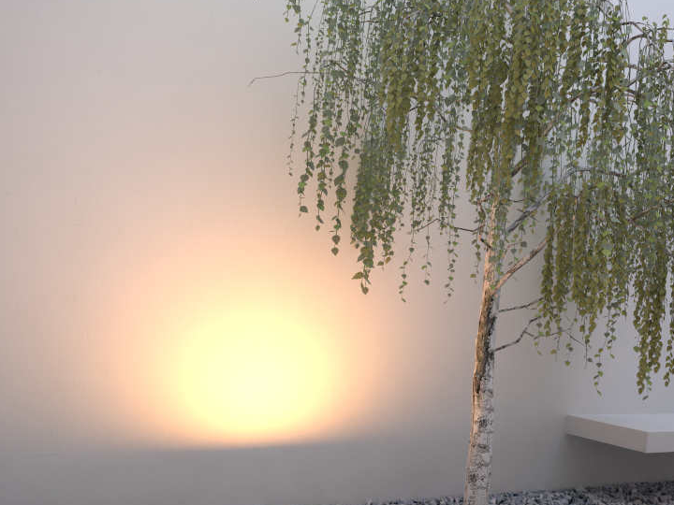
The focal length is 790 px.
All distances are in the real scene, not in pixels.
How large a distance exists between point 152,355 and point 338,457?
0.92m

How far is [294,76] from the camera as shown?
375 cm

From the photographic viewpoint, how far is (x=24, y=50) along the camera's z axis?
3.43m

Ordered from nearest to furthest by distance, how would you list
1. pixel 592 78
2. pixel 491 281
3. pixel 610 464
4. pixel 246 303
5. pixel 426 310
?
pixel 592 78 < pixel 491 281 < pixel 246 303 < pixel 426 310 < pixel 610 464

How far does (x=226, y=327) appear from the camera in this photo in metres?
3.60

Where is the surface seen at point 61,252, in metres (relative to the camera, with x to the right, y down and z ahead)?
(-1.00, 0.01, 3.43)

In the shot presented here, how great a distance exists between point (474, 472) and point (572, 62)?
1.82 m

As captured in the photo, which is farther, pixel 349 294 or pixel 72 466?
pixel 349 294

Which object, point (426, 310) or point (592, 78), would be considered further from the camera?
point (426, 310)

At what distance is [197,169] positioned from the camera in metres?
3.60

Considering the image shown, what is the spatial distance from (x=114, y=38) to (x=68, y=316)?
1.09 m

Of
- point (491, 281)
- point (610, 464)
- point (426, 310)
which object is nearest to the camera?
point (491, 281)

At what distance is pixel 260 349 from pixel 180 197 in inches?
27.9

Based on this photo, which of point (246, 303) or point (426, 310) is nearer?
point (246, 303)

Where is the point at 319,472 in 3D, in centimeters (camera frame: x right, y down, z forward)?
(-7, 100, 370)

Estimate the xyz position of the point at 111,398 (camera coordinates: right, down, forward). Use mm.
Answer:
(-840, 584, 3457)

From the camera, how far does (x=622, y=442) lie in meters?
3.67

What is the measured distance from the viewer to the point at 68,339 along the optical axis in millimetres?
3423

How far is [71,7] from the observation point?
3489 mm

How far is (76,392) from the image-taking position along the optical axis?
342 centimetres

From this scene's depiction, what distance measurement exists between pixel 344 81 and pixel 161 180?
2.95ft

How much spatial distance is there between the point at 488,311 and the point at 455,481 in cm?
103

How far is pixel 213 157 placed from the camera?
143 inches
